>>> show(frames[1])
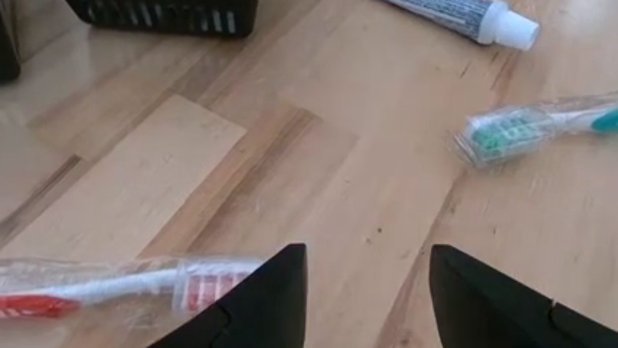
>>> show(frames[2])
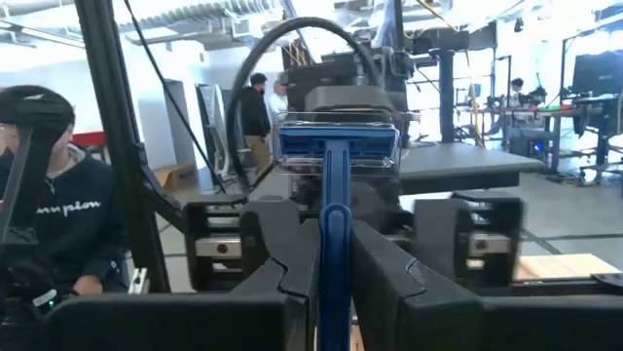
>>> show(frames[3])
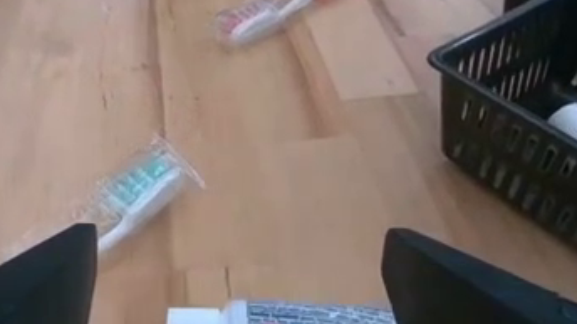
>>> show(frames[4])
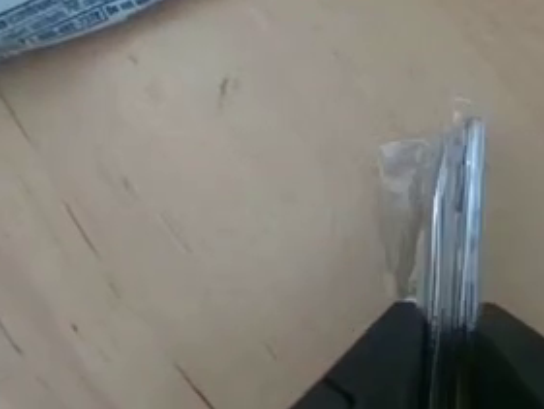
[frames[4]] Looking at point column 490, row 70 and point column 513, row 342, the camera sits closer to point column 513, row 342.
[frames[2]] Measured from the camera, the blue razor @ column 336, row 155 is 11.7 cm away.
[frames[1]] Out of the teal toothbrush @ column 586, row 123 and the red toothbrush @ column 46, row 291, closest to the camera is the red toothbrush.
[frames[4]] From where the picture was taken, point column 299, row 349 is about 11.4 cm away.
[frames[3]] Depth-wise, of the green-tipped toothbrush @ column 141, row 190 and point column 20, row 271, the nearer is point column 20, row 271.
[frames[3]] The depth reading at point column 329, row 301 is 21.0 cm.
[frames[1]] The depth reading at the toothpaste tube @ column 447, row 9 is 25.8 cm.
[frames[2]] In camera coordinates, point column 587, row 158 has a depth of 385.8 cm.
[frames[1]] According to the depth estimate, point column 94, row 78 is 22.9 cm from the camera.
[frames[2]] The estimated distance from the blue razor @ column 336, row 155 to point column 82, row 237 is 101.2 cm.
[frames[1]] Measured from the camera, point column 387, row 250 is 18.8 cm away.
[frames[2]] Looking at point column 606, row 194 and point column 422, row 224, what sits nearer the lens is point column 422, row 224.
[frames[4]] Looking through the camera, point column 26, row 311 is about 12.7 cm away.
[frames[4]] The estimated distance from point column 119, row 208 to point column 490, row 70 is 7.3 cm.
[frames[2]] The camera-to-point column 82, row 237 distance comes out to 87.9 cm.
